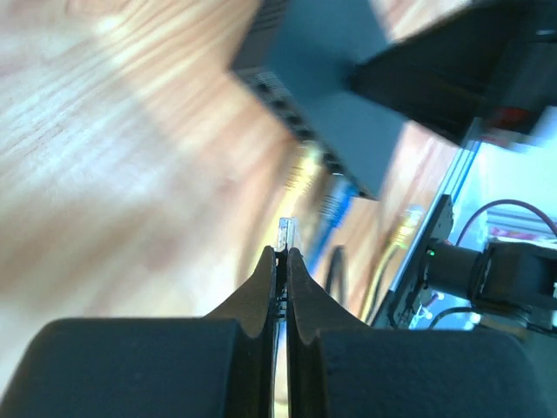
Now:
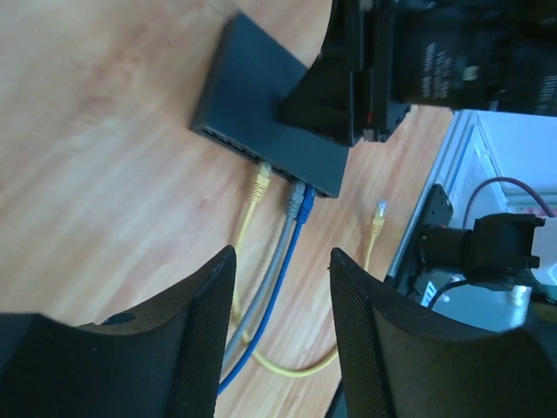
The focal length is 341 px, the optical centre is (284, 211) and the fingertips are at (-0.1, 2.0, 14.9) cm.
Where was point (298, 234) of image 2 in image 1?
[328, 240]
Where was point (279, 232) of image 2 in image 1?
[309, 235]
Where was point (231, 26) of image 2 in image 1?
out of view
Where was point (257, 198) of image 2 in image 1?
[295, 188]
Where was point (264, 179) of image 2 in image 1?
[310, 164]
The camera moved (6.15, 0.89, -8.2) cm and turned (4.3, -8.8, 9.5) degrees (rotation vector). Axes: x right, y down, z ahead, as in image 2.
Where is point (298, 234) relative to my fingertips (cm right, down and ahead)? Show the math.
In image 1: (328, 240)
Lens distortion: small
Without the rotation = (328, 240) rotated by (-4.3, 8.8, -9.5) degrees = (390, 255)
Shift in x = 390 − 298 = 92 px
Pixels from centre = 390 − 284 = 106 px
Depth = (focal length × move right − pixels from centre × move ahead) / shift = (341 × 6.15 − 106 × (-8.2)) / 92 = (2097.15 − (-869.2)) / 92 = 2966.35 / 92 = 32.2 cm
Right of the camera = (x − centre x) × depth / focal length = (298 − 284) × 32.2 / 341 = 1.3 cm
Down from the camera = (y − centre y) × depth / focal length = (234 − 211) × 32.2 / 341 = 2.2 cm
From the fingertips = (right, down, depth) − fingertips = (1.3, 2.2, 32.2) − (-0.1, 2.0, 14.9) = (1.4, 0.2, 17.3) cm
Between the fingers? no
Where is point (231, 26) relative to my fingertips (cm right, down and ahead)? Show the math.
In image 1: out of view, so can't triangulate
Estimated depth ≈ 26.6 cm
Right of the camera ≈ -4.1 cm
Down from the camera ≈ -14.6 cm
From the fingertips = (right, down, depth) − fingertips = (-4.1, -14.6, 26.6) − (-0.1, 2.0, 14.9) = (-4.0, -16.6, 11.7) cm
Between the fingers? no
